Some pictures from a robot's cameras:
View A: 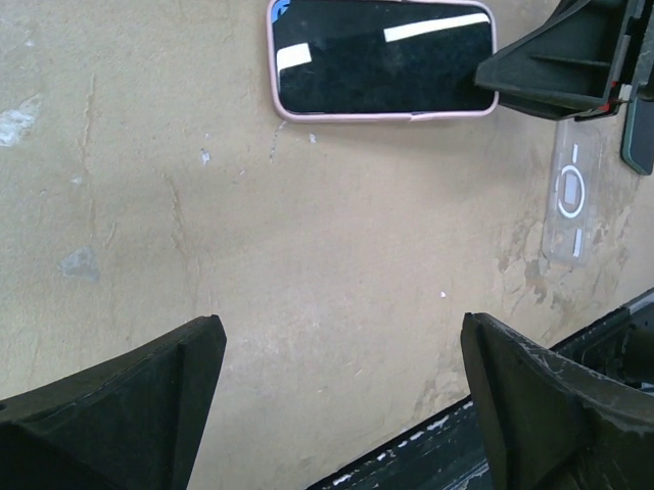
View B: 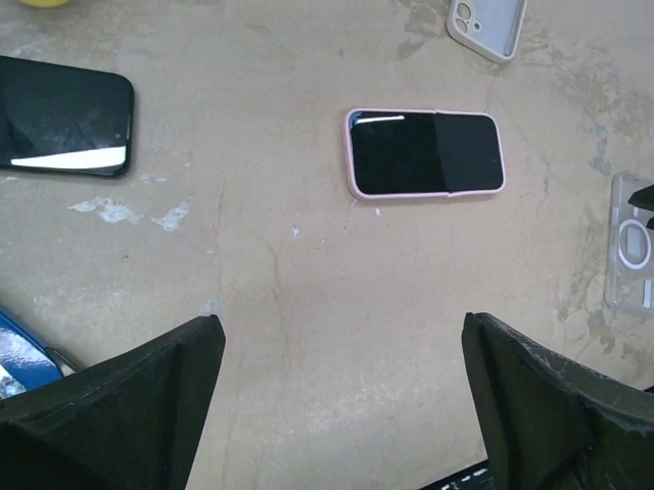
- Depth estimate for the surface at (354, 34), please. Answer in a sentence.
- It's 37.1 cm away.
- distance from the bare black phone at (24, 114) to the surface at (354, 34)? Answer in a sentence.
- I get 24.6 cm.
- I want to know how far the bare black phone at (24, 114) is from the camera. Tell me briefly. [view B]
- Looks like 29.0 cm.
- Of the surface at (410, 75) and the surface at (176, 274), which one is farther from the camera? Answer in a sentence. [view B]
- I'd go with the surface at (410, 75).
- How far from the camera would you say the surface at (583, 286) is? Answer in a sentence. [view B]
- It's about 42.1 cm away.
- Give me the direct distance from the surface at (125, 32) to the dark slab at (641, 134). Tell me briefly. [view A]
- Just about 55.5 cm.
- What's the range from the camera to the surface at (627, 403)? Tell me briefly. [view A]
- 6.7 cm.
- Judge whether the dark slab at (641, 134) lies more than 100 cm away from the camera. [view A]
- no
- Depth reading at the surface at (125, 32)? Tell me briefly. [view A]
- Around 23.5 cm.
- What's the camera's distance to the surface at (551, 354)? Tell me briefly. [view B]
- Around 9.9 cm.
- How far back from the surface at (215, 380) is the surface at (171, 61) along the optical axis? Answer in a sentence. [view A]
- It's 10.3 cm farther away.
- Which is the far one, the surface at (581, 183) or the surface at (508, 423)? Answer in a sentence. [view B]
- The surface at (581, 183) is the more distant one.
